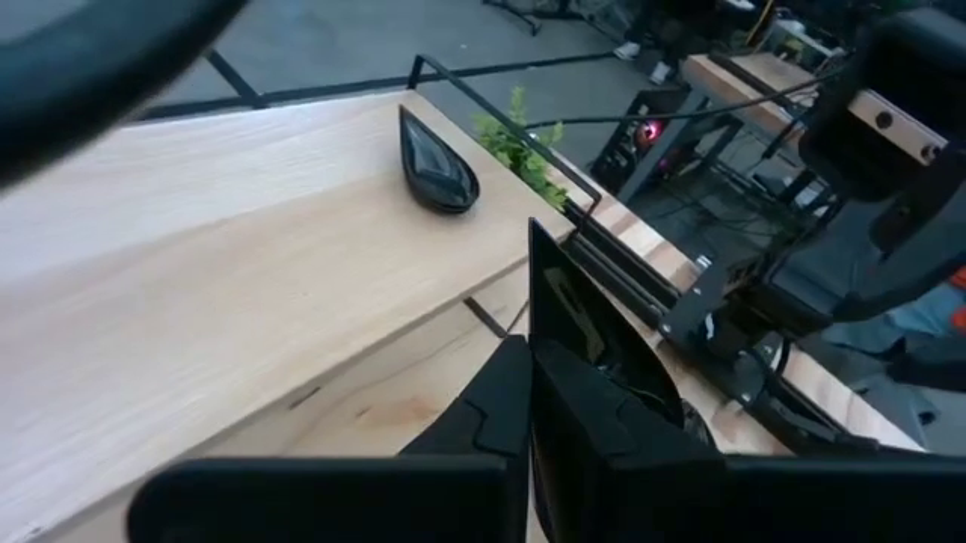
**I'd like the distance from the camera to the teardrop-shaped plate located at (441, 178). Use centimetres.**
33.2 cm from the camera.

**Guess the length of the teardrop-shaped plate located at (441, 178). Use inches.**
2.7 in.

